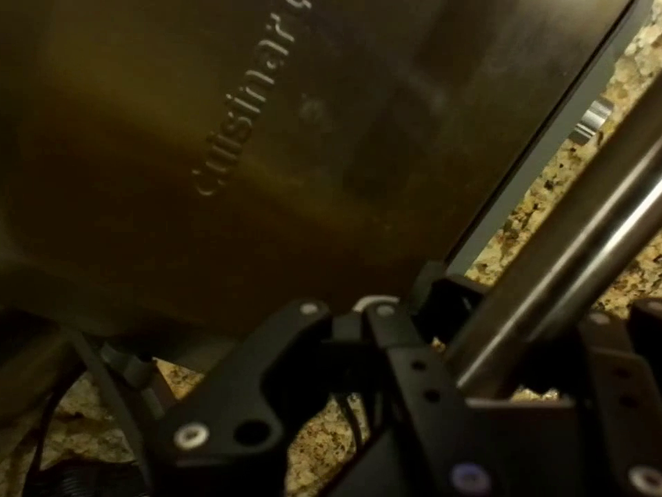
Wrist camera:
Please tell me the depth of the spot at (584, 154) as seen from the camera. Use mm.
Its depth is about 352 mm.
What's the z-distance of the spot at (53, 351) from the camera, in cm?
It's 38.3 cm away.
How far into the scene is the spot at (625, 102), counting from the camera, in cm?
Its depth is about 33.7 cm.
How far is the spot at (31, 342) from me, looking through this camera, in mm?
About 351 mm from the camera.
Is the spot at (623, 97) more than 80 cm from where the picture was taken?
no
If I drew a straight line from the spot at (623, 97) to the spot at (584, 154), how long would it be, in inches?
Looks like 1.7 in.
